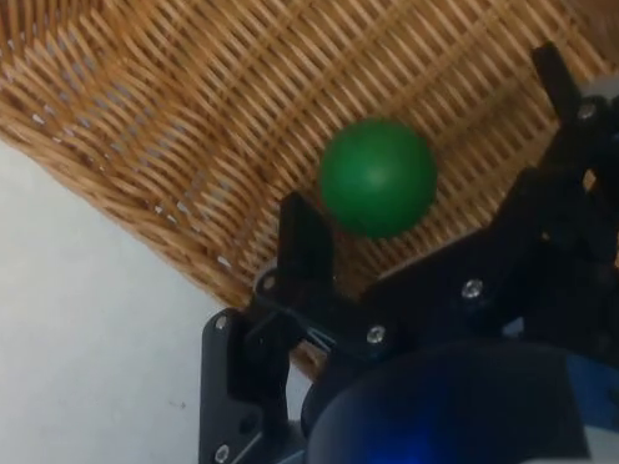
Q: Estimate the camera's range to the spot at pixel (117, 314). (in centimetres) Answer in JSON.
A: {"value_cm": 37.0}
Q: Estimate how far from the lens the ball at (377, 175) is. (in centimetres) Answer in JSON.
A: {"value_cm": 27.1}
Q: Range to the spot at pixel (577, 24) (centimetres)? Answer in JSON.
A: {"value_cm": 28.0}
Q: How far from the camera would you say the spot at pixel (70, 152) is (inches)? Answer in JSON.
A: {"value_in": 10.4}
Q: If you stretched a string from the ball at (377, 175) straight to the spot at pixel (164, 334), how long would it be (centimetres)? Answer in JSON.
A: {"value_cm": 15.8}
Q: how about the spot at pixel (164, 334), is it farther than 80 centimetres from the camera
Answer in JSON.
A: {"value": false}
